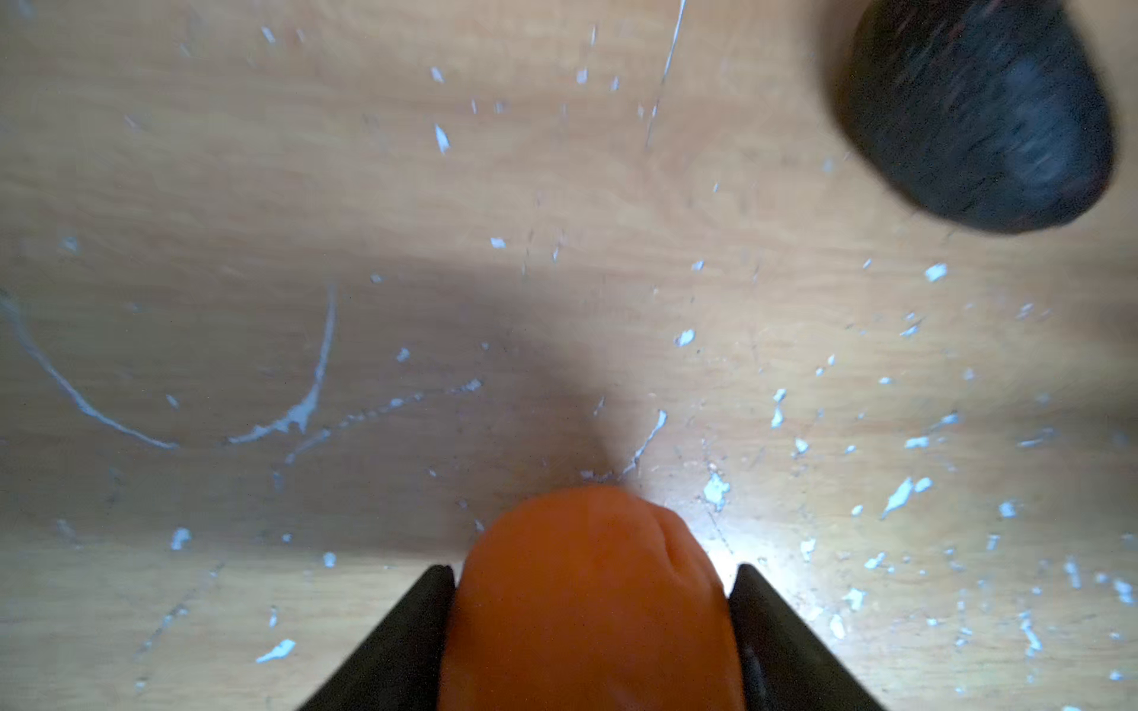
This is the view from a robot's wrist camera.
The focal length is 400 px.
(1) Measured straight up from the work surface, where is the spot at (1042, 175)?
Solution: About 1.4 in
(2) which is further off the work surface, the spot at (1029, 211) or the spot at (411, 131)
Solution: The spot at (1029, 211)
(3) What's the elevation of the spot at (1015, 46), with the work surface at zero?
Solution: About 1.8 in
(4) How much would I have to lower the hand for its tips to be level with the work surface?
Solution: About 1.6 in
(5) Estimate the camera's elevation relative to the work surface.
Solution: About 5.4 in
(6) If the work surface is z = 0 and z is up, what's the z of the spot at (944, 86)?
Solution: About 1.4 in
